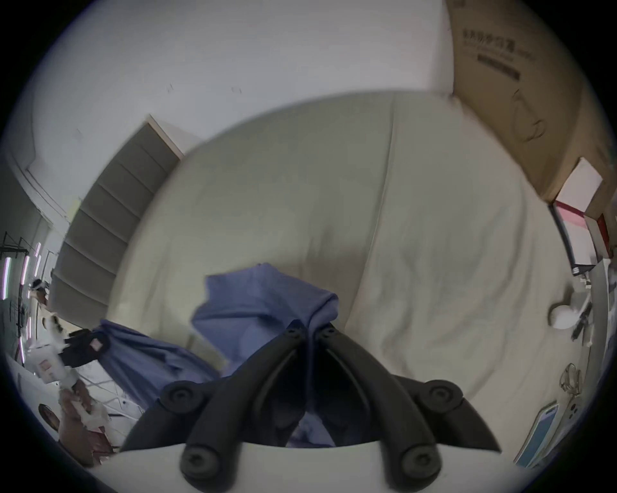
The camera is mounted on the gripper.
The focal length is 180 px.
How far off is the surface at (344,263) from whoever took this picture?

around 0.239 meters

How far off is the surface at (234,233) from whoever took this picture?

around 0.334 meters

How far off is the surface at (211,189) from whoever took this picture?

around 0.461 meters

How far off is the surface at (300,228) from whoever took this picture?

around 0.289 meters

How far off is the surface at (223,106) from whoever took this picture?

around 0.653 meters

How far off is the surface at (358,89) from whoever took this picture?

around 0.537 meters

